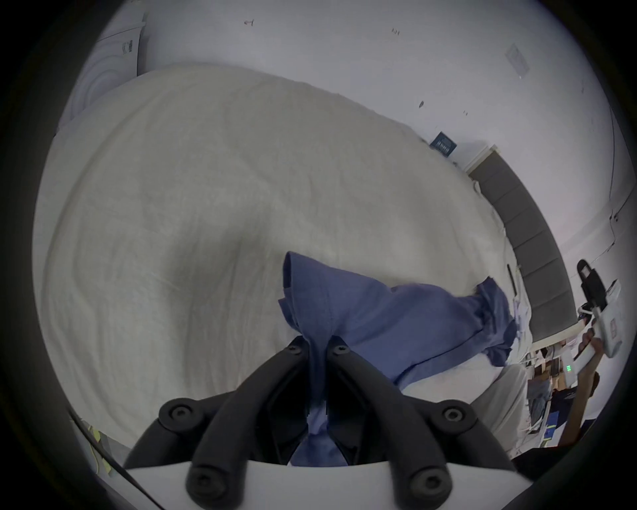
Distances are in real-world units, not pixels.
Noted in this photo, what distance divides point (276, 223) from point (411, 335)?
0.700 ft

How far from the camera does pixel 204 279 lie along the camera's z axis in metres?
0.161

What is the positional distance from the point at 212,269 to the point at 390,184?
1.190ft

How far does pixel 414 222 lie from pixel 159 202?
0.420 meters

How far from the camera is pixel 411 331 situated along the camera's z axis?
7.75 inches

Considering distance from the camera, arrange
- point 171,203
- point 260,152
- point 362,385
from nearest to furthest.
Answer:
point 362,385
point 171,203
point 260,152

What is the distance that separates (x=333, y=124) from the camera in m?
0.408

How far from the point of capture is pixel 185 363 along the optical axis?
0.121 metres

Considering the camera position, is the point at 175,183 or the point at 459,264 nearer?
the point at 175,183

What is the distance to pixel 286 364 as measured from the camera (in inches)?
3.00

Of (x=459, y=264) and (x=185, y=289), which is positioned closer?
(x=185, y=289)

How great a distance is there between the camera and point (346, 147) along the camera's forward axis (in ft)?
1.200

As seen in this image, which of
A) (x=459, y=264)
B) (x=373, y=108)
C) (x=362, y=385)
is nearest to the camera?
(x=362, y=385)

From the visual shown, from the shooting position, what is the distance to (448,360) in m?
0.208

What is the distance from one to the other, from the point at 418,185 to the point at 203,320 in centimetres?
52.9

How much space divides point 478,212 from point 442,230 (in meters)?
0.488

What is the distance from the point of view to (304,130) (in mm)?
337

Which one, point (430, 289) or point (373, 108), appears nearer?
point (430, 289)

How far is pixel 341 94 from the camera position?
0.723 meters

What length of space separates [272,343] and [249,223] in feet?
0.436

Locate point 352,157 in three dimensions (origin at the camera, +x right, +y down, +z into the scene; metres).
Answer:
(0.070, -0.204, 0.353)

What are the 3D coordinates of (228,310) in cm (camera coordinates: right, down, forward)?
(-8.5, 5.2, 15.9)

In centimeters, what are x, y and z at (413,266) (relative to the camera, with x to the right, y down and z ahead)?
(15.4, 1.7, 28.3)
